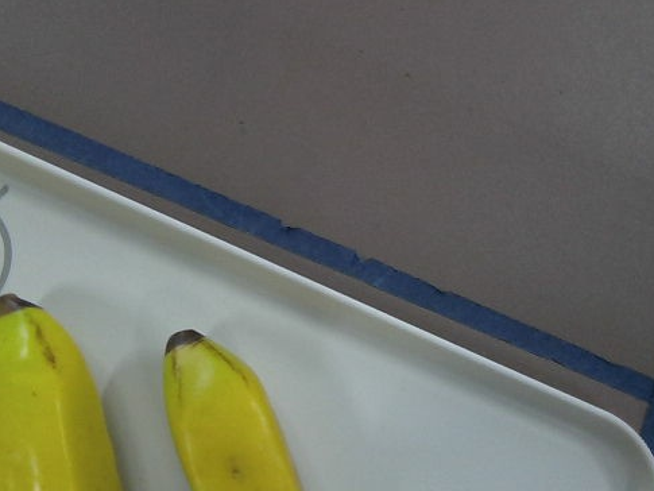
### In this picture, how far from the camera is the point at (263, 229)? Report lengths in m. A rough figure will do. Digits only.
0.23

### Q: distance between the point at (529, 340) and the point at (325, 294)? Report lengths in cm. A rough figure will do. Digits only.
8

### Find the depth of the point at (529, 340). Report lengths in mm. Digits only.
245

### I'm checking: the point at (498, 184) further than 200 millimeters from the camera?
Yep.

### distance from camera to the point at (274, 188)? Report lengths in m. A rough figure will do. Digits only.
0.24

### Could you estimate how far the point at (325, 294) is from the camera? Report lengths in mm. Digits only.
225

